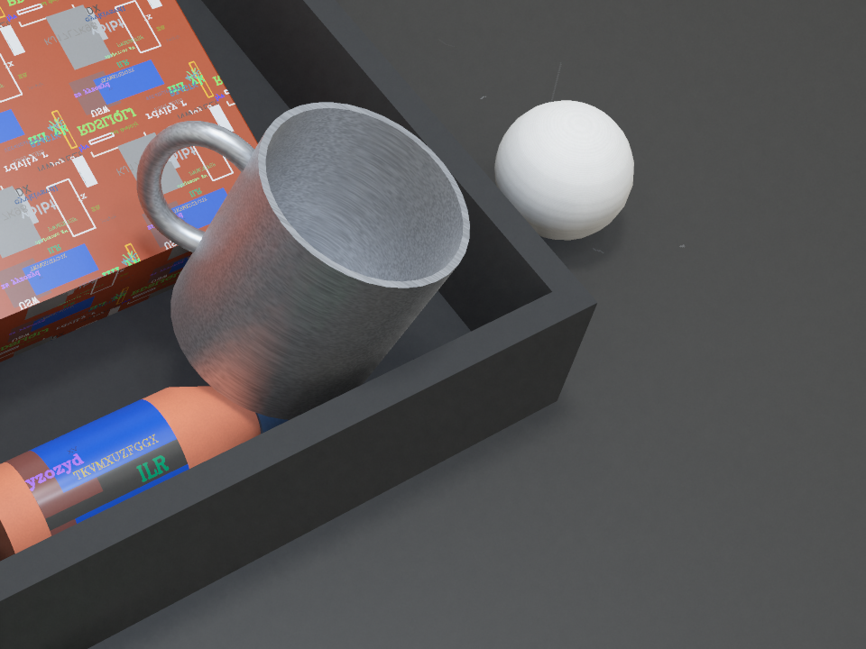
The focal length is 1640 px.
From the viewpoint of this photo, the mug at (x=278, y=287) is 61.2 centimetres away.
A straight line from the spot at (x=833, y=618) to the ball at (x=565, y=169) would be 23.2 centimetres long.
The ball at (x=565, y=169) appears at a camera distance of 75.3 centimetres.
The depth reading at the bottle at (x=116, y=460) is 63.5 centimetres.
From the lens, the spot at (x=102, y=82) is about 70.2 centimetres away.
